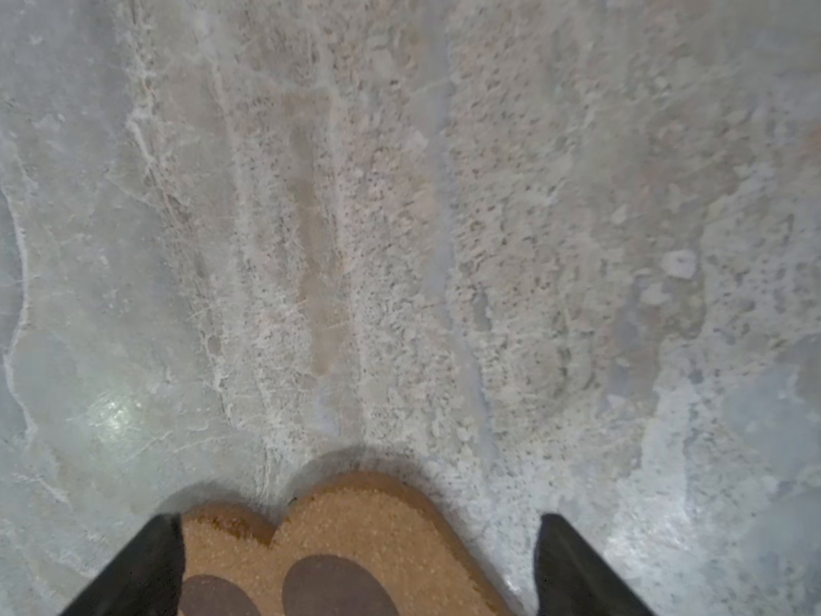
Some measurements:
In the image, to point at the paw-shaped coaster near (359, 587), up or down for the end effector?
Down
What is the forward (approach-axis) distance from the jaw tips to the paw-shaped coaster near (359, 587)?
1.5 cm
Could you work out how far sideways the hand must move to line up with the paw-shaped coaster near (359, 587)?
Right 0.5 cm
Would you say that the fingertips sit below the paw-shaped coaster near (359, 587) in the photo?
No
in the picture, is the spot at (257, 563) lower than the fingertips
Yes
